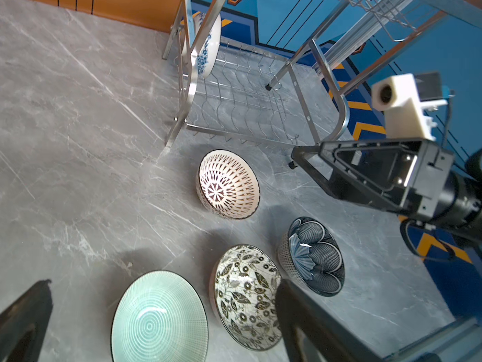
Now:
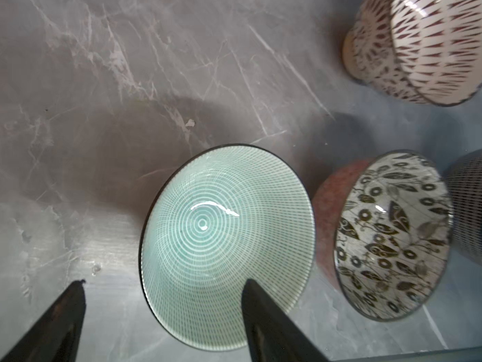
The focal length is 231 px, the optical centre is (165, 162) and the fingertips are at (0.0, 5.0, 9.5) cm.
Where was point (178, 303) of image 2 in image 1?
out of view
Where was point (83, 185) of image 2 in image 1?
[72, 326]
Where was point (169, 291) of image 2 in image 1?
out of view
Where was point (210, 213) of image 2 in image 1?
[152, 317]
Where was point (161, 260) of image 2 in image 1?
[128, 360]
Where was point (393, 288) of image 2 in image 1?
[271, 327]
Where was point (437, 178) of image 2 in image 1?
[260, 253]
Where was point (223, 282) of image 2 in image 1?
out of view
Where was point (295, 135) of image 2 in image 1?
[192, 250]
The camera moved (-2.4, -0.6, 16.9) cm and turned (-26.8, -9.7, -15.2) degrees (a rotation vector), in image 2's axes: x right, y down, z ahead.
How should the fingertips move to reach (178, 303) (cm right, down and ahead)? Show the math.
Match in image 1: out of view, so can't triangulate
Depth by eye: about 14.7 cm
Right of the camera: about 0.8 cm
Down from the camera: about 8.4 cm
Offset = (right, down, depth) - fingertips = (0.8, 8.4, 14.7) - (0.0, 5.0, 9.5) = (0.8, 3.4, 5.2) cm
Is that point where the fingertips would close? no
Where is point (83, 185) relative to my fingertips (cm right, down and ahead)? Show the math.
Match in image 1: (72, 326)
Lens distortion: small, but non-square pixels can throw off triangulation
Depth by eye: about 16.4 cm
Right of the camera = (x - centre x) * depth / focal length = (83 - 165) * 16.4 / 231 = -5.8 cm
Down from the camera = (y - centre y) * depth / focal length = (185 - 162) * 16.4 / 231 = 1.6 cm
Offset = (right, down, depth) - fingertips = (-5.8, 1.6, 16.4) - (0.0, 5.0, 9.5) = (-5.8, -3.4, 6.9) cm
Is that point where the fingertips would close? no
